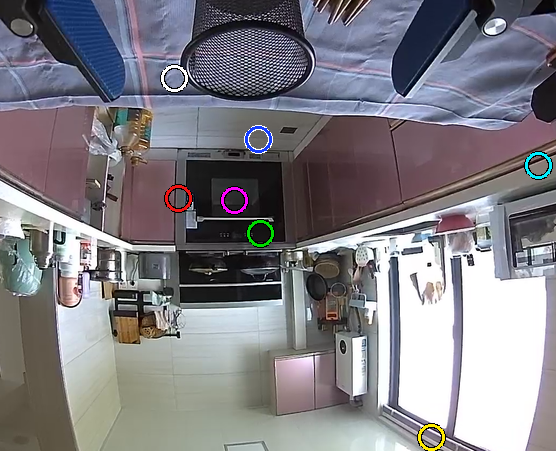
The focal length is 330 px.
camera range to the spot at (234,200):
2.49m
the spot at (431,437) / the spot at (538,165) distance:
1.95m
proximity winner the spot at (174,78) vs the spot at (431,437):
the spot at (174,78)
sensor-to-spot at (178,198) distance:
2.37m
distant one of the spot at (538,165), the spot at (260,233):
the spot at (260,233)
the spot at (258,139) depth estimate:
2.38m
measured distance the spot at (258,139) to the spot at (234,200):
0.49m
